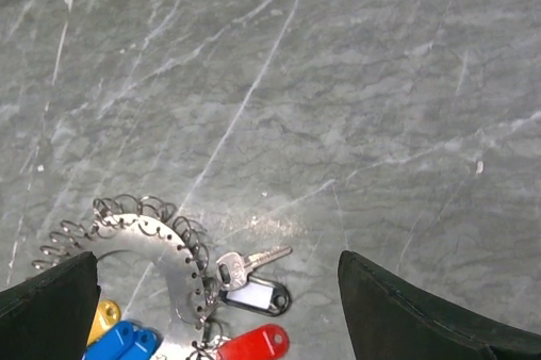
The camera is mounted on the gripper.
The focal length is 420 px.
If the jaws kept going straight ahead, would they pass within 1.9 inches of the silver key?
[1] No
[2] Yes
=> [1]
Given the gripper's current pointing direction, how far ahead of the fingertips is the silver key?
[1] 2.7 inches
[2] 5.6 inches
=> [1]
